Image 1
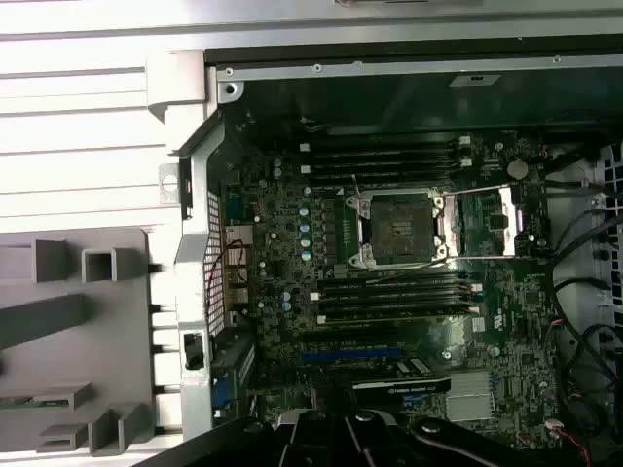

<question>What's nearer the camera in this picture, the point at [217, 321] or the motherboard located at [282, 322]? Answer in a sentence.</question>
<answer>In this photo, of the point at [217, 321] and the motherboard located at [282, 322], the one closer to the camera is the point at [217, 321].</answer>
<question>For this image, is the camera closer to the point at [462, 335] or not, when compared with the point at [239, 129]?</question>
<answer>no</answer>
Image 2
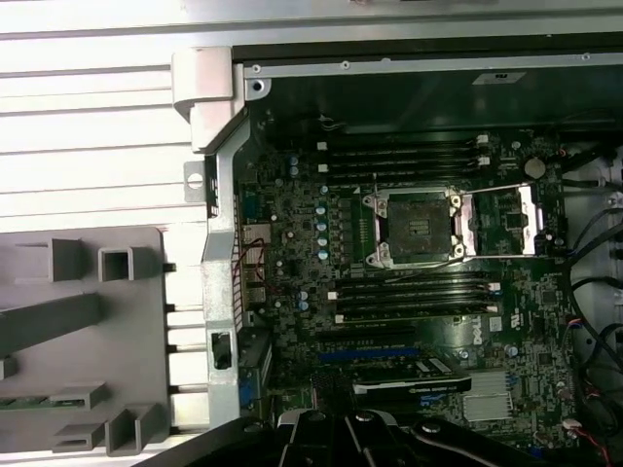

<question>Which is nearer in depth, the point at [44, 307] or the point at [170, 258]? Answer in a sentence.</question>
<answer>Of the point at [44, 307] and the point at [170, 258], the one in front from the camera's view is the point at [44, 307].</answer>
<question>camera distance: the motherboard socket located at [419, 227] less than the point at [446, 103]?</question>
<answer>no</answer>
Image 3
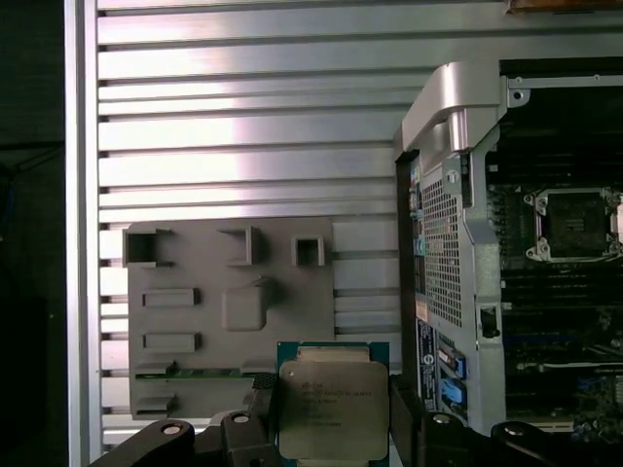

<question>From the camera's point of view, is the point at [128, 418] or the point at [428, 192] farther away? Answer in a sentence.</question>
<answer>Between the point at [428, 192] and the point at [128, 418], the one lying at greater depth is the point at [128, 418].</answer>
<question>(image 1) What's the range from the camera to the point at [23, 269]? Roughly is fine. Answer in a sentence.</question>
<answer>Looking through the camera, the point at [23, 269] is about 371 millimeters away.</answer>
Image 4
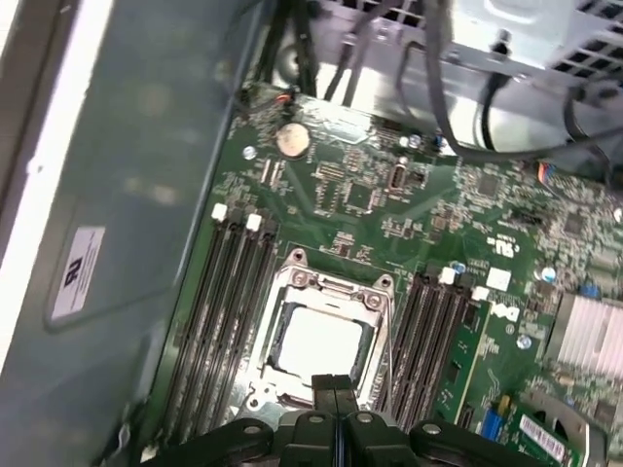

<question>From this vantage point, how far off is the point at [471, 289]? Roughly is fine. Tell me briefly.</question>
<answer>The point at [471, 289] is at a depth of 227 millimeters.</answer>
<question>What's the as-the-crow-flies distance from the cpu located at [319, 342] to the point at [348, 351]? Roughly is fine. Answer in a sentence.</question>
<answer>As the crow flies, the cpu located at [319, 342] to the point at [348, 351] is 17 millimeters.</answer>
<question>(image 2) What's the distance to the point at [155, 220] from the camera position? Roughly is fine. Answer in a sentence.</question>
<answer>The picture puts the point at [155, 220] at a depth of 378 millimeters.</answer>
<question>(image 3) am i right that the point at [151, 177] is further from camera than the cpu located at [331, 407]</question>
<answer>yes</answer>
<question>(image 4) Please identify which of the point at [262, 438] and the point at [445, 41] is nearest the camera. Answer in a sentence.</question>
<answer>Of the two, the point at [262, 438] and the point at [445, 41], the one nearest the camera is the point at [262, 438].</answer>
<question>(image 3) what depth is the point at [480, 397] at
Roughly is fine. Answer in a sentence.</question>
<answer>The range from the camera to the point at [480, 397] is 240 millimeters.</answer>
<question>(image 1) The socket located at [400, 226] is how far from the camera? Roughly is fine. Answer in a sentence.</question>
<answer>Measured from the camera, the socket located at [400, 226] is 362 millimeters away.</answer>
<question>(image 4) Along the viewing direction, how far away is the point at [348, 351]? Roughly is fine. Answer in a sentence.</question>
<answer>Judging by eye, the point at [348, 351] is 227 millimeters from the camera.</answer>
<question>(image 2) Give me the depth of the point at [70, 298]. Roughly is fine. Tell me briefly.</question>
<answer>The point at [70, 298] sits 331 millimeters from the camera.</answer>
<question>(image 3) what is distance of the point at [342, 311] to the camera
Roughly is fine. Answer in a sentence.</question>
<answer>The camera sees the point at [342, 311] at a depth of 413 millimeters.</answer>
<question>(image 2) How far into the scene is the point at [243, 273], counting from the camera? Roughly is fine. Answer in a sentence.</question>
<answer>Seen from the camera, the point at [243, 273] lies at a depth of 338 millimeters.</answer>
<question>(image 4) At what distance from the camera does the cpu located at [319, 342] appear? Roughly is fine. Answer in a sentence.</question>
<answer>The range from the camera to the cpu located at [319, 342] is 227 millimeters.</answer>
